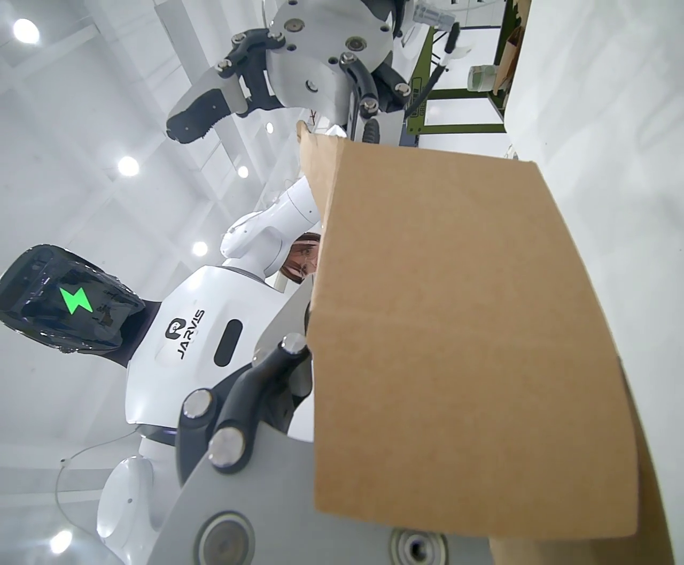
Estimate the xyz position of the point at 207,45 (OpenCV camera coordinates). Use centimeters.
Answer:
(-199.1, -331.6, 346.8)

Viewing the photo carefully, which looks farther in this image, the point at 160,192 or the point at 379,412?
the point at 160,192

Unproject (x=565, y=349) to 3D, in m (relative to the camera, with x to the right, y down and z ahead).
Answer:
(0.049, 0.017, 0.054)

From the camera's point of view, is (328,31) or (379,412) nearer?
(379,412)

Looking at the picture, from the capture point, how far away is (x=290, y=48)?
0.454 feet

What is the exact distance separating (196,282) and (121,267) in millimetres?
3967

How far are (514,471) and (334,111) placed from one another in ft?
0.582

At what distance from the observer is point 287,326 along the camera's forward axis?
95 millimetres

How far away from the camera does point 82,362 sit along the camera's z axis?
285.1 centimetres

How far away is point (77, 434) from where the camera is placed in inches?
109.74

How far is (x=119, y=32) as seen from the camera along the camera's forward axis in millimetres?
2638

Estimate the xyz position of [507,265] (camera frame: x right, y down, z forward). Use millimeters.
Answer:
(43, -2, 65)

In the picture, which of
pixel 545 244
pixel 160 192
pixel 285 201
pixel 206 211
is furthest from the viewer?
pixel 206 211

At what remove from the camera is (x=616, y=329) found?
0.730ft

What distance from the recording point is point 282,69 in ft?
0.467

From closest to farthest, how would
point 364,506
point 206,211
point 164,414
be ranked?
point 364,506, point 164,414, point 206,211

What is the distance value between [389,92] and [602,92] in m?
0.255

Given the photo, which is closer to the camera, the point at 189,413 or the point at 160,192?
the point at 189,413

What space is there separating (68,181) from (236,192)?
2361 millimetres

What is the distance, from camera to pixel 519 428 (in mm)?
48

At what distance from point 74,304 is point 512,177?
0.600m

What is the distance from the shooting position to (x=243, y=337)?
0.379 meters

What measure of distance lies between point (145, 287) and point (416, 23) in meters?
4.524
